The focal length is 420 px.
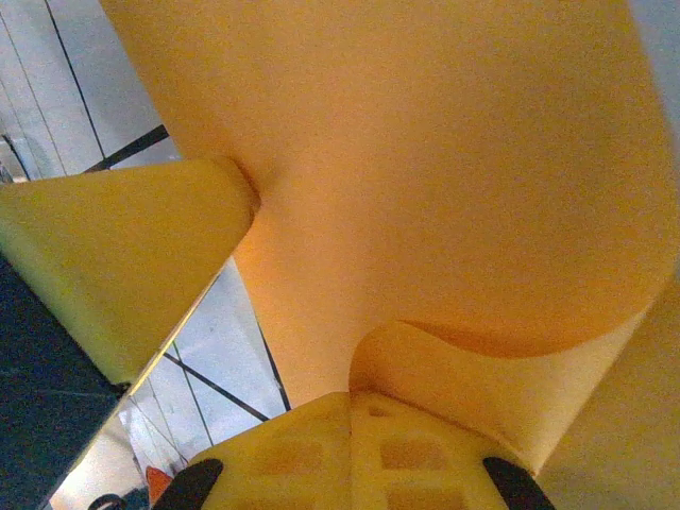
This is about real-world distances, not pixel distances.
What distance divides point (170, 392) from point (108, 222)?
0.216m

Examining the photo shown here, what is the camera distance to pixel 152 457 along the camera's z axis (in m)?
0.441

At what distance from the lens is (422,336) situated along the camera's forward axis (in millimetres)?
73

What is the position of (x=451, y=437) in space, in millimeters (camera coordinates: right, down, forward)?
(18, 29, 68)

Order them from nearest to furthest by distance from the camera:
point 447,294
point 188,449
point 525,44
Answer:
point 525,44, point 447,294, point 188,449

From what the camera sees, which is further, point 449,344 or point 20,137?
point 20,137

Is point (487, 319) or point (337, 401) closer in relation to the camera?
point (487, 319)

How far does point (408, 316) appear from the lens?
0.074 m

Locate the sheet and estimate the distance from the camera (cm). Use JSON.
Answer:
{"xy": [425, 159], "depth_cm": 6.0}

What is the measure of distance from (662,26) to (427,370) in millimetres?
57

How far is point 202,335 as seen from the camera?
0.165m

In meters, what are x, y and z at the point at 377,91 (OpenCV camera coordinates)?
(0.006, -0.025, 0.062)

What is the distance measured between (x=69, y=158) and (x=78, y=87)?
0.074m

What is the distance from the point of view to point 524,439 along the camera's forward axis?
6.5cm

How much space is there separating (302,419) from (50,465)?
0.040 m

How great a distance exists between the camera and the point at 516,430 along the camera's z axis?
0.214 feet

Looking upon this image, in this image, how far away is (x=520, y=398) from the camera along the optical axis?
6.3 cm

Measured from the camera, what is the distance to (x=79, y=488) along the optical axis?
599 millimetres
